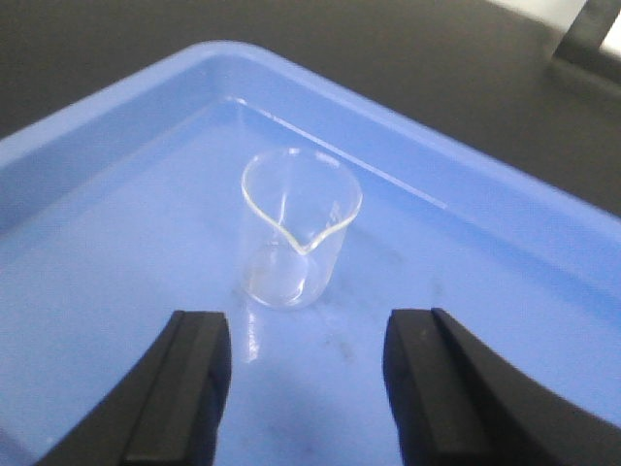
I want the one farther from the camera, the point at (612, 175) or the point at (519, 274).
the point at (612, 175)
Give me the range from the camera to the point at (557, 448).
2.3 in
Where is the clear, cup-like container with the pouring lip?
Inside the blue tray
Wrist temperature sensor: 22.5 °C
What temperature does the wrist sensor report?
The wrist sensor reports 22.5 °C.
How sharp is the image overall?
The image is rather soft and slightly blurry.
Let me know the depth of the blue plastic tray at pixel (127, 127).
10.2 in
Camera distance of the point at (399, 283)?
9.8 in
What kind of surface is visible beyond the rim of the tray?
A plain dark surface
